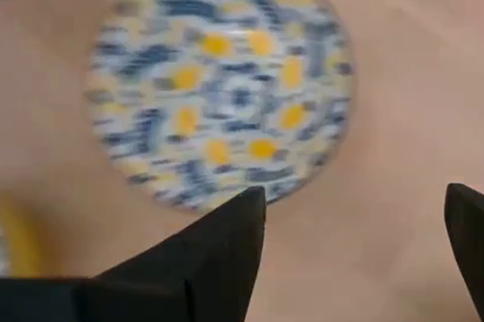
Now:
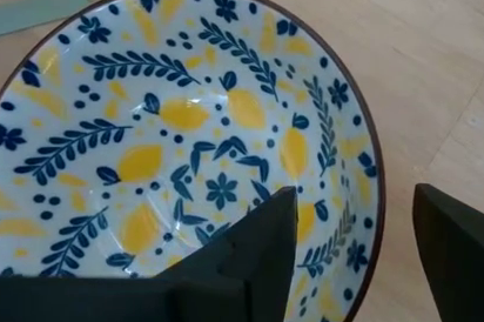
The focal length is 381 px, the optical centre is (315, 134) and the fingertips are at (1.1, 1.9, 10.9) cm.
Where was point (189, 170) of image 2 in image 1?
[219, 84]
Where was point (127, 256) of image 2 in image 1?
[178, 137]
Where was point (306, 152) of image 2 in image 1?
[300, 68]
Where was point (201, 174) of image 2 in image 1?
[227, 86]
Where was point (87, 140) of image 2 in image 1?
[157, 58]
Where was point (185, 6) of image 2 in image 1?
out of view
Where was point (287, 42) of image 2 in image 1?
out of view
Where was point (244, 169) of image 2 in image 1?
[258, 83]
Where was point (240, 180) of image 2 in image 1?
[254, 90]
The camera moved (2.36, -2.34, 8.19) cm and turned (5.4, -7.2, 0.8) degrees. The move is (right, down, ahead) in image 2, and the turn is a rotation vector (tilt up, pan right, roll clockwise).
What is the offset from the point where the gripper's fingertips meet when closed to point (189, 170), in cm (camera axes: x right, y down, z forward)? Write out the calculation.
Same point in image 1: (219, 84)
Lens distortion: small
Without the rotation = (219, 84) rotated by (-5.4, 7.2, -0.8) degrees = (269, 122)
Shift in x = 269 - 189 = 80 px
Pixels from centre = 269 - 315 = -46 px
Depth = (focal length · move right - pixels from centre · move ahead) / shift = (381 · 2.36 - (-46) · 8.19) / 80 = (899.16 - (-376.74)) / 80 = 1275.9 / 80 = 15.9 cm
Right of the camera = (x - centre x) · depth / focal length = (189 - 315) · 15.9 / 381 = -5.3 cm
Down from the camera = (y - centre y) · depth / focal length = (170 - 134) · 15.9 / 381 = 1.5 cm
Offset = (right, down, depth) - fingertips = (-5.3, 1.5, 15.9) - (1.1, 1.9, 10.9) = (-6.4, -0.4, 5.0) cm
Between the fingers? no
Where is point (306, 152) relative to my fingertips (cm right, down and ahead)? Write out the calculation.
Same point in image 1: (300, 68)
Lens distortion: small
Without the rotation = (300, 68) rotated by (-5.4, 7.2, -0.8) degrees = (347, 104)
Shift in y = 104 - 152 = -48 px
Pixels from centre = 104 - 134 = -30 px
Depth = (focal length · move down - pixels from centre · move ahead) / shift = (381 · (-2.34) - (-30) · 8.19) / (-48) = (-891.54 - (-245.7)) / (-48) = -645.84 / (-48) = 13.5 cm
Right of the camera = (x - centre x) · depth / focal length = (306 - 315) · 13.5 / 381 = -0.3 cm
Down from the camera = (y - centre y) · depth / focal length = (152 - 134) · 13.5 / 381 = 0.6 cm
Offset = (right, down, depth) - fingertips = (-0.3, 0.6, 13.5) - (1.1, 1.9, 10.9) = (-1.4, -1.3, 2.6) cm
Between the fingers? no
